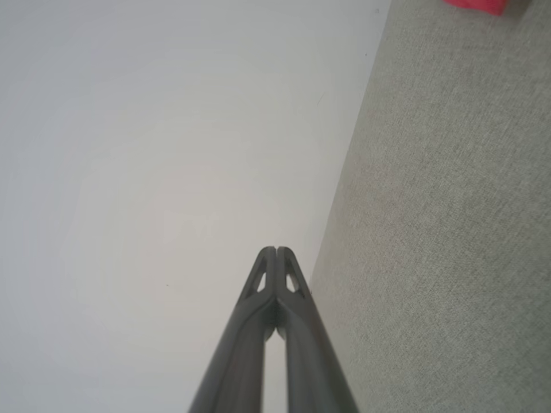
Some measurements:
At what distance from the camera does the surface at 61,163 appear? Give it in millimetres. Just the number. 492
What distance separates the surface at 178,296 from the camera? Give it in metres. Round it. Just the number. 0.63
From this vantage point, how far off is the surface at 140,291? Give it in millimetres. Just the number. 623
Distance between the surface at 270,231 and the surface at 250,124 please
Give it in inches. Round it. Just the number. 9
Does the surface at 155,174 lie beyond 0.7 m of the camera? no
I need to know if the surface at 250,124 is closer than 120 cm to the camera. yes
